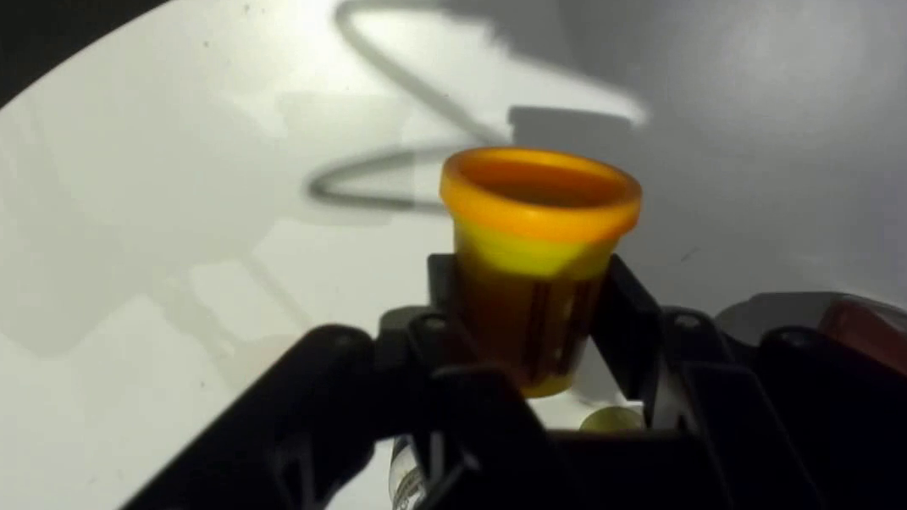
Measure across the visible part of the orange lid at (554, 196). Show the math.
True size ≈ 4.8 cm
Edges: (441, 181), (639, 208)
Size in the image = √((639 − 441)² + (208 − 181)²) = 200 px
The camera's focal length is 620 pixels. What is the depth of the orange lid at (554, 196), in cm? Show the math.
Distance = focal length × true size ÷ size in the image = 620 × 4.8 ÷ 200 = 14.9 cm
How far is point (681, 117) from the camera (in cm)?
27.4
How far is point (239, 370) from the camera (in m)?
0.328
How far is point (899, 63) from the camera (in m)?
0.260
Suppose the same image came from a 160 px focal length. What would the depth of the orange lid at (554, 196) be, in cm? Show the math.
Distance = focal length × true size ÷ size in the image = 160 × 4.8 ÷ 200 = 3.8 cm
